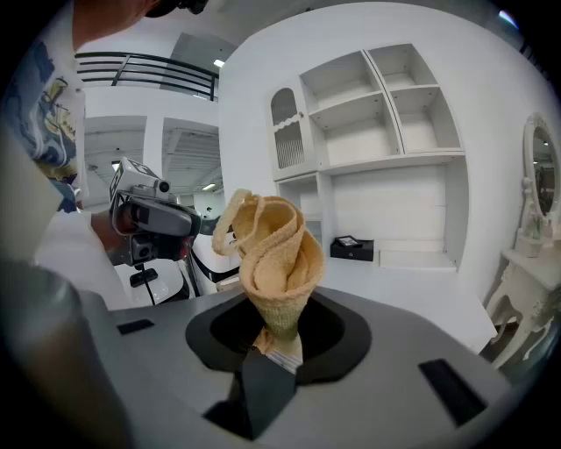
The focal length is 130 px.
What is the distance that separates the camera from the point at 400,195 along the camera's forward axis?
1.947 feet

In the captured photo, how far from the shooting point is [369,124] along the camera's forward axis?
1.995 ft

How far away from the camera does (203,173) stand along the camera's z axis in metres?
3.78

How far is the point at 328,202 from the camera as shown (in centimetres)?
73.5

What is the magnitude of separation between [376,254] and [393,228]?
0.609 feet

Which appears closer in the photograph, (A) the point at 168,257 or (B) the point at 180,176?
(A) the point at 168,257

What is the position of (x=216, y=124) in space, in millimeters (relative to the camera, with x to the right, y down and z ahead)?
(-910, -1354, 1541)

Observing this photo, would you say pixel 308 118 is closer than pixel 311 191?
Yes

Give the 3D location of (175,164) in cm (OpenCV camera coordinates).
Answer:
(-261.4, -139.4, 267.5)

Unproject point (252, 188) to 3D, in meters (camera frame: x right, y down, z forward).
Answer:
(-0.280, -0.321, 1.333)

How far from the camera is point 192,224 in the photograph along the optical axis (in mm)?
131

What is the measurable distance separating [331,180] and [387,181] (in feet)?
1.12

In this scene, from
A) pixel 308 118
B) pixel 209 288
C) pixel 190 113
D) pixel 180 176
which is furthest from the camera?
pixel 180 176

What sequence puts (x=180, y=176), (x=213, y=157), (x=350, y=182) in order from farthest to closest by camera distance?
(x=180, y=176) → (x=213, y=157) → (x=350, y=182)

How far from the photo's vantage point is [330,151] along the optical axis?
2.628ft

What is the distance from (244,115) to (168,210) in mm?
1625

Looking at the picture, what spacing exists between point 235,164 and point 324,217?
1.26 m

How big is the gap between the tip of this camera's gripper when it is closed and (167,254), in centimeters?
16.9

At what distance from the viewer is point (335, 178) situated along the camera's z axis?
2.652 ft

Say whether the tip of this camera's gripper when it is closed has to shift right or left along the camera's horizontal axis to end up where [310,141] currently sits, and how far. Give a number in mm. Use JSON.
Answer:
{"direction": "right", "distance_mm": 166}

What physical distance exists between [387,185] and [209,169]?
14.067 feet

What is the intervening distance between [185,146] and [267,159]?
220.3cm

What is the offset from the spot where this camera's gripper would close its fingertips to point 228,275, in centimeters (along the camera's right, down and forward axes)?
(-38.4, 37.0, 81.6)

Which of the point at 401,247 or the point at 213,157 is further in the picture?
the point at 213,157

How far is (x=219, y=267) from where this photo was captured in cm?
88.9

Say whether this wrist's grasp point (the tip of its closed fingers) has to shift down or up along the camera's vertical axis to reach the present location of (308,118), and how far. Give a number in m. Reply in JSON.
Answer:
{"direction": "up", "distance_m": 0.594}

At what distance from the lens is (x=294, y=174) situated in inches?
28.24
